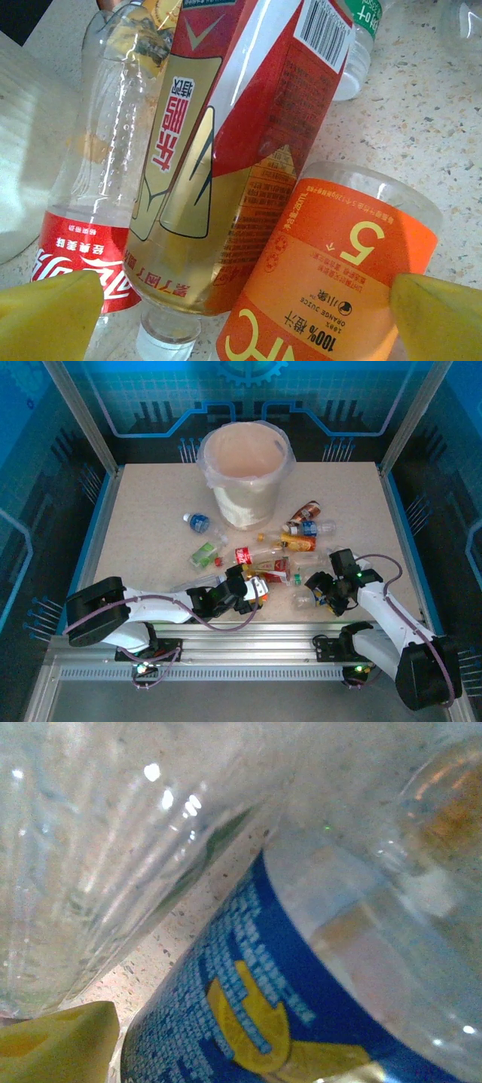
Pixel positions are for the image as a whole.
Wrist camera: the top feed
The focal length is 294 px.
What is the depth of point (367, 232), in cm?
9.2
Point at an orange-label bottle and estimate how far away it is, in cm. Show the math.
Pixel: (331, 286)
Edge pixels: (264, 248), (391, 311)
Size in pixels = √((391 − 264)² + (311 − 248)²) = 142 px
Real size ≈ 4.6 cm
Distance = focal length × real size ÷ size in pixels = 294 × 4.6 ÷ 142 = 9.5 cm
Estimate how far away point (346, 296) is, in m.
0.090
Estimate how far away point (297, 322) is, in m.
0.091
